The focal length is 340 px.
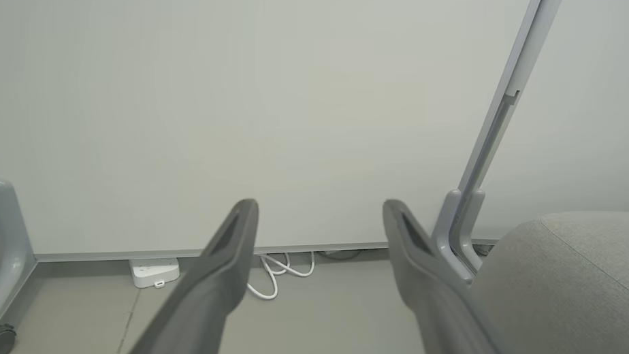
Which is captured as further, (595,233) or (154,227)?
(154,227)

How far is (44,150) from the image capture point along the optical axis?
575 millimetres

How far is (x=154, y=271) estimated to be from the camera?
732mm

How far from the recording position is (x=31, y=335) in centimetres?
58.6

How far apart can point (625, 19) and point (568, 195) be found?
1.577 feet

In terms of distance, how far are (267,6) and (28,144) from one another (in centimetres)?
46.2

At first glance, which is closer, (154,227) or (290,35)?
(290,35)

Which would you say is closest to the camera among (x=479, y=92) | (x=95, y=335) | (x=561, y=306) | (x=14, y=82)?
(x=561, y=306)

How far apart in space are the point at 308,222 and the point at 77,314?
491 mm

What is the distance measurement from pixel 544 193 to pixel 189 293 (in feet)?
3.571

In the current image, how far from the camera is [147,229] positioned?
0.689m

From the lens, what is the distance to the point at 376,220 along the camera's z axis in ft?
2.688

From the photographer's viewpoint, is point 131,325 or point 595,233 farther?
point 131,325

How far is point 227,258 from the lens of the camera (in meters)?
0.083

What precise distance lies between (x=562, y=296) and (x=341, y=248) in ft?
1.575

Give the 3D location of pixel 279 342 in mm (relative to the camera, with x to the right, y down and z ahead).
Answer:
(-68, 327, 648)

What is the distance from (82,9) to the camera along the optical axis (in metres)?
0.497

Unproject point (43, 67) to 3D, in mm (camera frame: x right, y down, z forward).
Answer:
(-417, -168, 519)

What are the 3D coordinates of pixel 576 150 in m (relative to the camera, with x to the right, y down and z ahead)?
(0.717, -0.072, 0.863)

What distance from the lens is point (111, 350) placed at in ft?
1.925

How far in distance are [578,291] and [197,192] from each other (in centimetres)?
66.4

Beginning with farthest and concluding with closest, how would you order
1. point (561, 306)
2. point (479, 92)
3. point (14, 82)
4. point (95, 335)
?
point (479, 92)
point (95, 335)
point (14, 82)
point (561, 306)

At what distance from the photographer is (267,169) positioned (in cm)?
68.6
